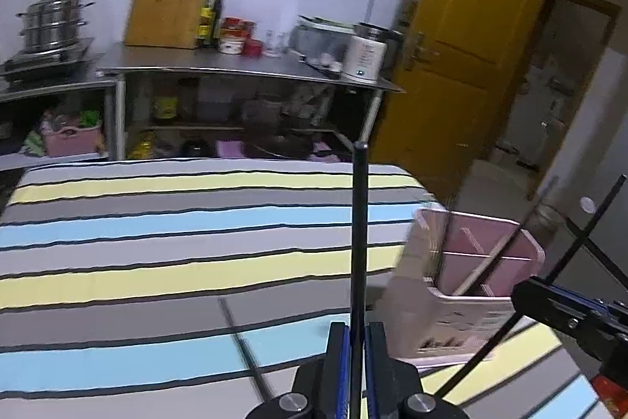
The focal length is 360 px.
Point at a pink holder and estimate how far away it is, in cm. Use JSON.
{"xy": [432, 327], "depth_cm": 32.8}
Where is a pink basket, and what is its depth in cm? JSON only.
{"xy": [73, 139], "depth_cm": 85.5}
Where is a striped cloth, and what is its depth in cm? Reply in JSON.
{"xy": [96, 340], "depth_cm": 26.3}
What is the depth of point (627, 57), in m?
1.915
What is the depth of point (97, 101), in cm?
88.3
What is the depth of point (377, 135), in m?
1.638
